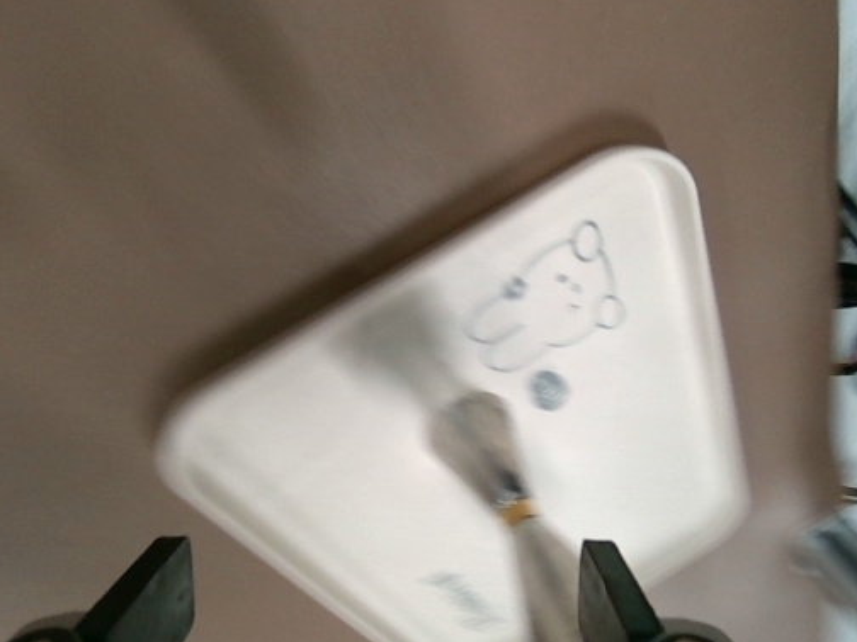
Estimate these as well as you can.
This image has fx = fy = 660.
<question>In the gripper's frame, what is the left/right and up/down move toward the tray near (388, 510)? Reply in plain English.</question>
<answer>It's 8 millimeters to the left and 34 millimeters down.</answer>
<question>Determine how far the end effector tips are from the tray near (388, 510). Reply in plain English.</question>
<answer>My estimate: 144 millimeters.</answer>
